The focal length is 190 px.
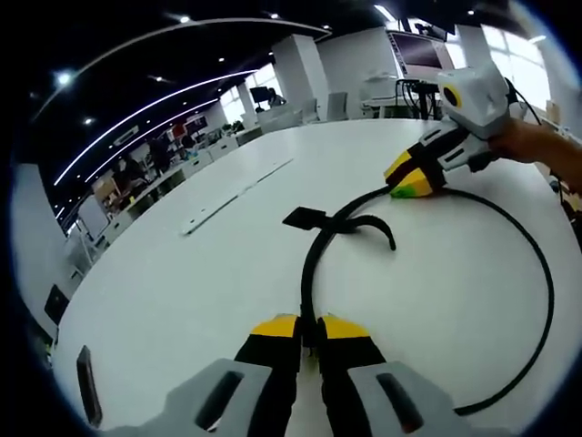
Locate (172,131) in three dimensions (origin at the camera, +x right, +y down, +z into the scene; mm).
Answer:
(-4246, -2939, 4461)

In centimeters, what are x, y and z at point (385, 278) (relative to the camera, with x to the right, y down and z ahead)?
(6.1, 4.2, 13.6)

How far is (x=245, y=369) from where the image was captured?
5.1 cm

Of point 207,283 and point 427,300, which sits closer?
point 427,300

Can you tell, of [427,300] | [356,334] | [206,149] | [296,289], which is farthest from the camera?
[206,149]

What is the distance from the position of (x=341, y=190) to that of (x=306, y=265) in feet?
0.441

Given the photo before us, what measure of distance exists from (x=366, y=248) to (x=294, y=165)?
11.43 inches

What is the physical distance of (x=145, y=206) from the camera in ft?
7.083

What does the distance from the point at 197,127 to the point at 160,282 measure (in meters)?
5.177

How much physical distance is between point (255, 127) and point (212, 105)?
4.866m

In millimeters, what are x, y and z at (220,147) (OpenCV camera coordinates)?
(-1026, -913, 2008)

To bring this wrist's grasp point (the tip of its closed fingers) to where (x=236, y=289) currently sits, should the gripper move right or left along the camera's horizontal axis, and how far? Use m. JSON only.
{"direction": "left", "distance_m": 0.064}

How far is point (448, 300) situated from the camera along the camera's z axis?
0.329 ft

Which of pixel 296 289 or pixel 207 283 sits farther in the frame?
pixel 207 283

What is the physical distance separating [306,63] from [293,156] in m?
3.898

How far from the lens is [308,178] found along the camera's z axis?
319mm

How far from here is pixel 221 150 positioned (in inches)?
79.53

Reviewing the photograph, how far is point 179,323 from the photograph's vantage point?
5.73 inches

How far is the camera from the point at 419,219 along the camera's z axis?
0.171m

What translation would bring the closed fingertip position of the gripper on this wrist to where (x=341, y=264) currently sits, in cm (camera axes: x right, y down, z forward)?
(3.3, -1.6, 3.5)

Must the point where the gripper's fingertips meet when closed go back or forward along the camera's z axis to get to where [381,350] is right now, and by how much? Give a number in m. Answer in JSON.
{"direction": "back", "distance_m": 0.030}

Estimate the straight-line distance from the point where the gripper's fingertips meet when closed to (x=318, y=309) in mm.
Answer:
19

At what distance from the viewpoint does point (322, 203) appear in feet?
0.804

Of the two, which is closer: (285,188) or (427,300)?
(427,300)

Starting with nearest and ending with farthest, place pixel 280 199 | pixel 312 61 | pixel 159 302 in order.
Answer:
pixel 159 302
pixel 280 199
pixel 312 61

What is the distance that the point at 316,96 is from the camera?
10.733 ft

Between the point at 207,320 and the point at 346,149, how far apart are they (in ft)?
1.309
